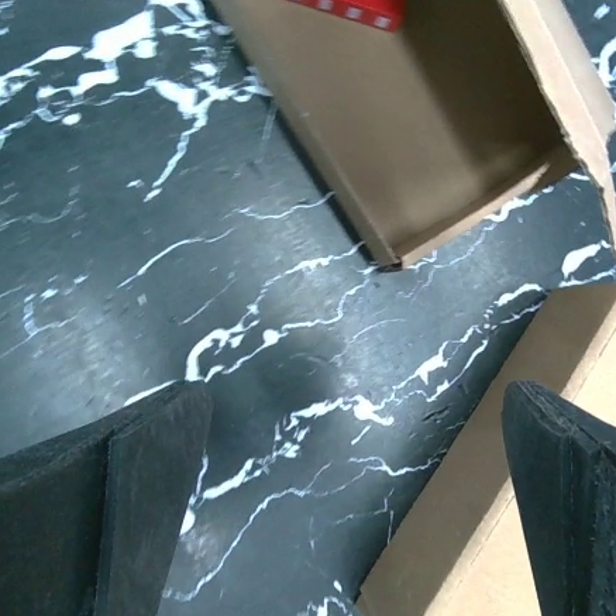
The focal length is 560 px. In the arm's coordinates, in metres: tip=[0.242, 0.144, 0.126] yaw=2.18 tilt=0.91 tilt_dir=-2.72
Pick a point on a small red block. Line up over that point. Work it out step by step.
Small red block: pixel (375, 6)
Spot straight below the gripper: (298, 366)
Error right in the picture ~ 0.031 m
Error up in the picture ~ 0.163 m
Picture right, in the arm's axes = (cos(yaw), sin(yaw)) = (cos(2.18), sin(2.18)) = (-0.572, 0.820)
Picture up, in the arm's axes = (-sin(yaw), cos(yaw)) = (-0.820, -0.572)
Move = error right * picture right + error up * picture up = 0.031 * (-0.572, 0.820) + 0.163 * (-0.820, -0.572) = (-0.151, -0.068) m
Target = tip + move = (0.242, 0.144) + (-0.151, -0.068) = (0.091, 0.076) m
Distance to move = sqrt((-0.151)**2 + (-0.068)**2) = 0.166 m
Lined up before the move (within 0.02 m)? 0.166 >= 0.02, so no
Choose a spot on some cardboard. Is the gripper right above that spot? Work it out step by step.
Cardboard: pixel (447, 594)
Spot straight below the gripper: (298, 366)
Error right in the picture ~ 0.051 m
Error up in the picture ~ -0.087 m
Picture right, in the arm's axes = (cos(yaw), sin(yaw)) = (cos(2.18), sin(2.18)) = (-0.572, 0.820)
Picture up, in the arm's axes = (-sin(yaw), cos(yaw)) = (-0.820, -0.572)
Move = error right * picture right + error up * picture up = 0.051 * (-0.572, 0.820) + (-0.087) * (-0.820, -0.572) = (0.042, 0.092) m
Target = tip + move = (0.242, 0.144) + (0.042, 0.092) = (0.284, 0.236) m
Distance to move = sqrt(0.042**2 + 0.092**2) = 0.101 m
Lined up (within 0.02 m)? 0.101 >= 0.02, so no
